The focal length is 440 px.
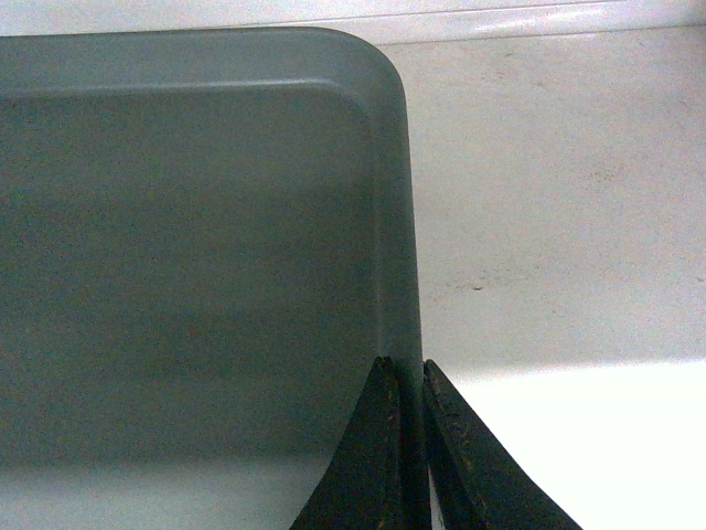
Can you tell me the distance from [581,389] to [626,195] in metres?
0.111

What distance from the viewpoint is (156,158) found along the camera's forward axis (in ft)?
0.447

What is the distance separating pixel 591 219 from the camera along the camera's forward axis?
0.219 m

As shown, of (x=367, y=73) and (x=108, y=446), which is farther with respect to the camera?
(x=367, y=73)

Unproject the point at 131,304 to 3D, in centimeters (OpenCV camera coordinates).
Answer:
(-5.9, 0.8, 11.4)

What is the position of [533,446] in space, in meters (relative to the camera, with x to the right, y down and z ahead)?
(0.066, 0.065, 0.166)

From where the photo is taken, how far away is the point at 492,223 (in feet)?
0.713

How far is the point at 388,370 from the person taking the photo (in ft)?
0.291

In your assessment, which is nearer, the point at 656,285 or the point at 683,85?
the point at 656,285

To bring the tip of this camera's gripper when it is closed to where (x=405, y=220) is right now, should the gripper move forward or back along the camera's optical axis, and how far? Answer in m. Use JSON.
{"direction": "forward", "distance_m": 0.023}

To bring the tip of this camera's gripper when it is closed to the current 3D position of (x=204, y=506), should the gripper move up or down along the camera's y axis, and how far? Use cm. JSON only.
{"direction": "down", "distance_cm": 2.7}

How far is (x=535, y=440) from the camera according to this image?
16.5cm

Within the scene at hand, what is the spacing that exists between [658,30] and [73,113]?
1.125 feet

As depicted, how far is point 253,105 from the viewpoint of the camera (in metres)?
0.145

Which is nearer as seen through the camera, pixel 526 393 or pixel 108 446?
pixel 108 446

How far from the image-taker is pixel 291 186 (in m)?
0.129

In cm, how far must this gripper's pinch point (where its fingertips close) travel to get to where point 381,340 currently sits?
1.6

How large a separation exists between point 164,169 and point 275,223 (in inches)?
1.63

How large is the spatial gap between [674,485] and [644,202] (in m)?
0.135

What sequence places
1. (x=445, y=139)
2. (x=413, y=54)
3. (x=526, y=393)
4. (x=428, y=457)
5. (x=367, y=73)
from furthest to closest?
(x=413, y=54)
(x=445, y=139)
(x=526, y=393)
(x=367, y=73)
(x=428, y=457)

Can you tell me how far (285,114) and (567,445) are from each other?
0.510 ft

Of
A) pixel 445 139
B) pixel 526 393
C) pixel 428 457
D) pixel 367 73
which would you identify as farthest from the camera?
pixel 445 139

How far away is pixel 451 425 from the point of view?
77 millimetres

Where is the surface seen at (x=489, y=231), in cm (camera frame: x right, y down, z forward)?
(6.3, -2.1, 21.5)

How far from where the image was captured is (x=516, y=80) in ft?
0.888

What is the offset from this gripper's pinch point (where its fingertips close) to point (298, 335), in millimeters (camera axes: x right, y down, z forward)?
(-24, -8, 7)
